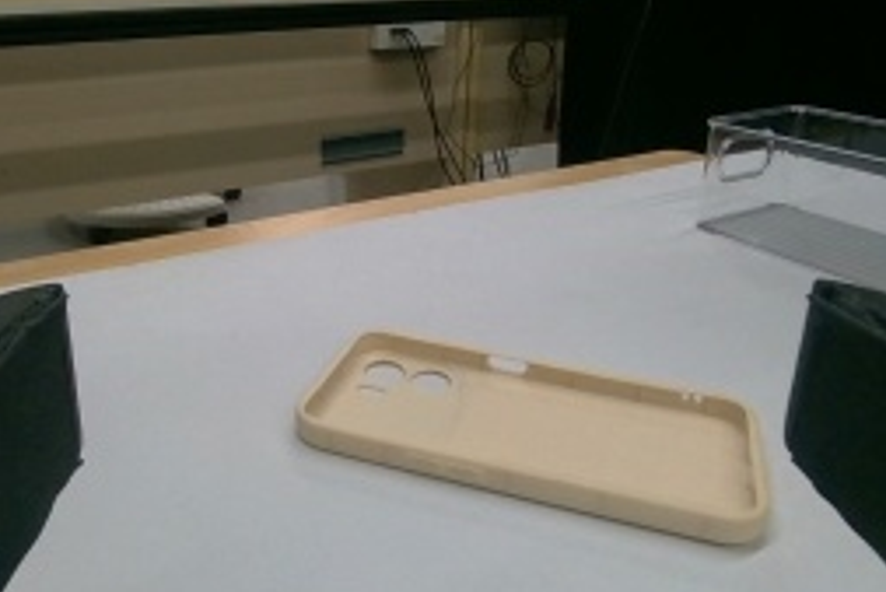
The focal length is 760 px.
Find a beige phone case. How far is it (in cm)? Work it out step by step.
Position in the image: (541, 443)
Edge pixels: (315, 385), (768, 480)
Size in pixels = sqrt((768 - 315)**2 + (480 - 385)**2) = 463 px
Actual size ~ 17.1 cm
Distance from the camera = focal length * actual size / size in pixels = 760 * 17.1 / 463 = 28.1 cm
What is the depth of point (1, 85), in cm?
133.0
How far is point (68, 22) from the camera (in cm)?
106.4
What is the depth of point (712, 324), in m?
0.384
